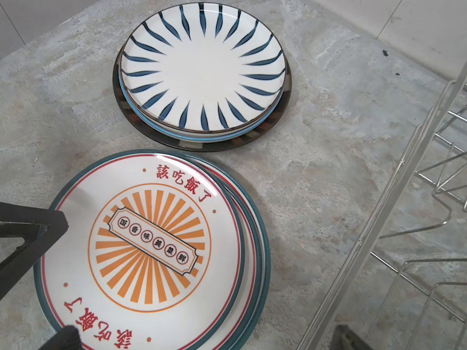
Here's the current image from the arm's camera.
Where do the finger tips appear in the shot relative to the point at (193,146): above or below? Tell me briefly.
In the shot, the finger tips are below the point at (193,146).
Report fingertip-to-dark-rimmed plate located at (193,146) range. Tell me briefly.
0.221 m, roughly.
